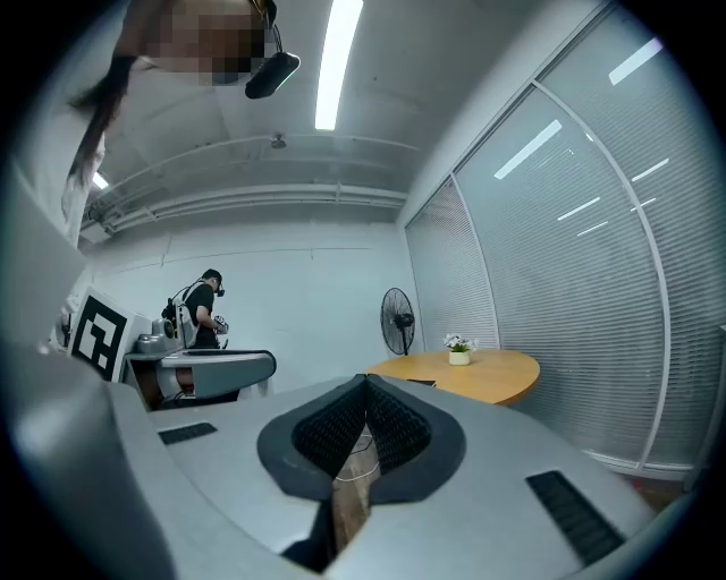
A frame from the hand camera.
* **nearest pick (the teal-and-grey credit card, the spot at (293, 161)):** teal-and-grey credit card not visible
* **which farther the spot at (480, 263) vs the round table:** the spot at (480, 263)
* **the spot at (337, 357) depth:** 212 cm
